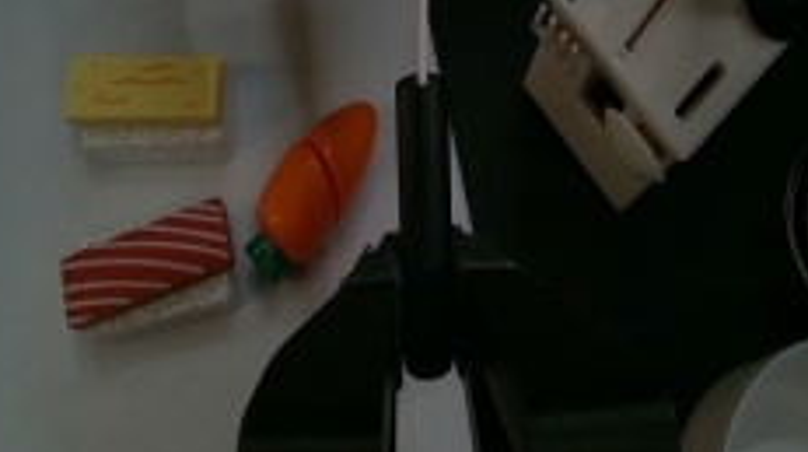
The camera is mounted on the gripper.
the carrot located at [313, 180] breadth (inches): 1.4
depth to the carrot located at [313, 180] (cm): 27.1
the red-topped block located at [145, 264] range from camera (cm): 26.4
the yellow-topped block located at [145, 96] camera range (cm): 28.4
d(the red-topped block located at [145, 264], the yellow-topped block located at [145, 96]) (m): 0.067
